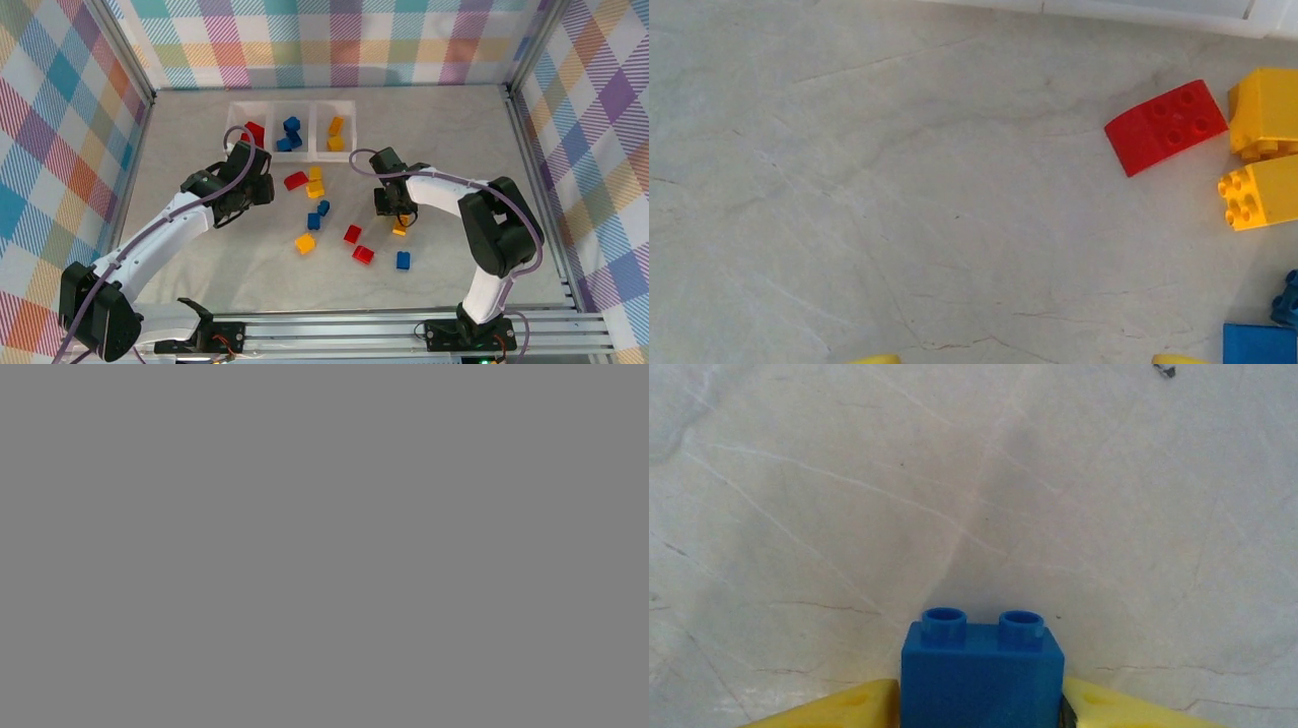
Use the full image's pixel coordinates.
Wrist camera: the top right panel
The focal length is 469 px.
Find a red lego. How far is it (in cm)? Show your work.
Position in the image: (1167, 128)
Opposite edges: (1114, 150), (1215, 102)
Size in the image = √((1215 − 1114)² + (150 − 102)²) = 112 px
Real size ≈ 5.9 cm
Distance = focal length × real size / size in the image = 469 × 5.9 / 112 = 24.7 cm
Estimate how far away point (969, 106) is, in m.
0.259
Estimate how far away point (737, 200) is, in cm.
24.4
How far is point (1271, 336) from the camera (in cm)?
23.5
